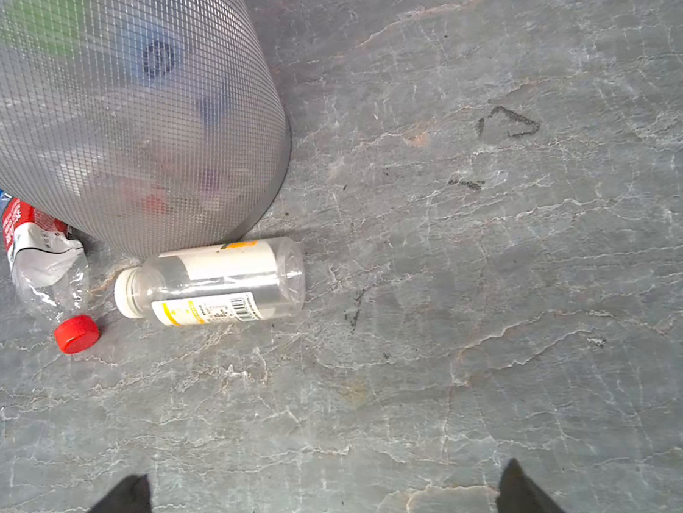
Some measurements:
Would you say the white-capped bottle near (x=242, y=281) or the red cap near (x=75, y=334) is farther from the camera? Probably the red cap.
